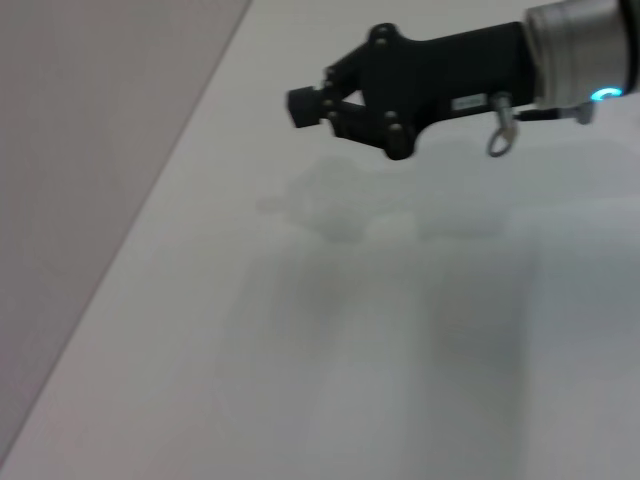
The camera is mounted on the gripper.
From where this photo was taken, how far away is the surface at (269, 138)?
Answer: 51.5 centimetres.
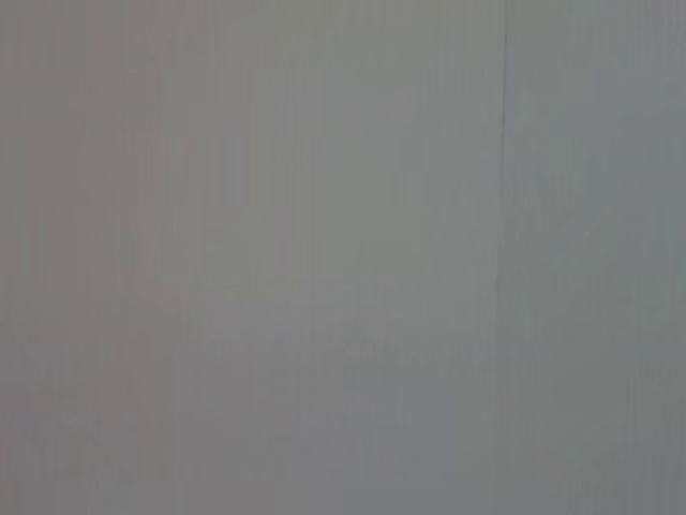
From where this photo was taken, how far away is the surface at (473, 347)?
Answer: 36.0 centimetres.
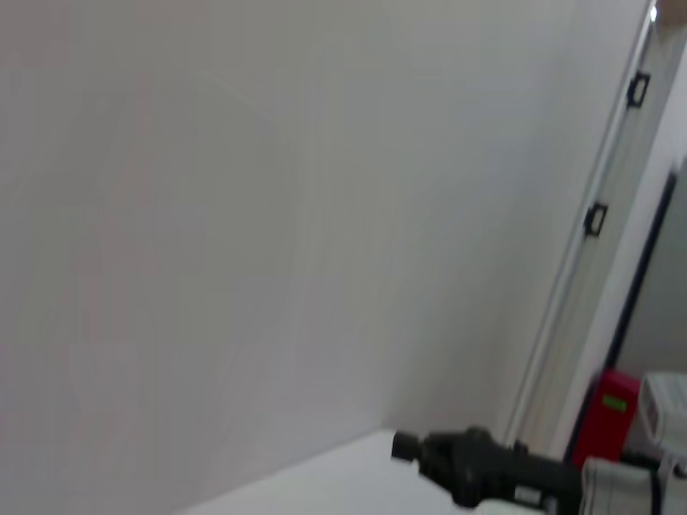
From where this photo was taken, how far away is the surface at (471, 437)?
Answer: 50.4 centimetres.
